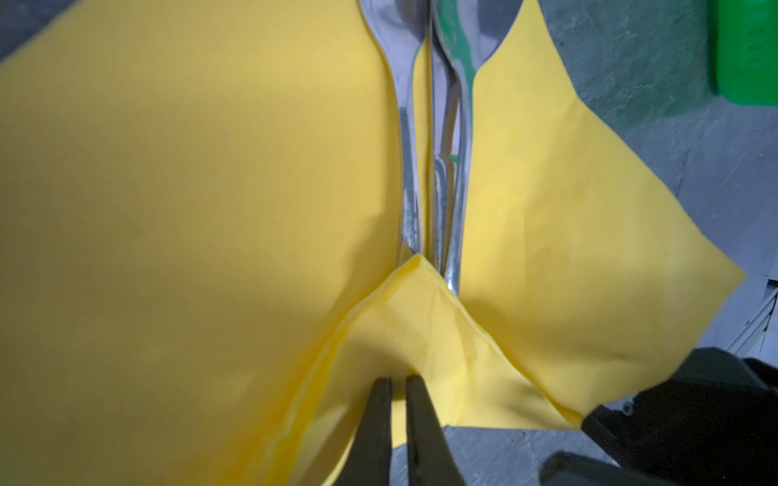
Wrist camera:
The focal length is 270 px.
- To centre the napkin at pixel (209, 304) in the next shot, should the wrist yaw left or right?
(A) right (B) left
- (B)
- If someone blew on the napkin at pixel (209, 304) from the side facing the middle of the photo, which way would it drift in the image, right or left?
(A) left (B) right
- (A)
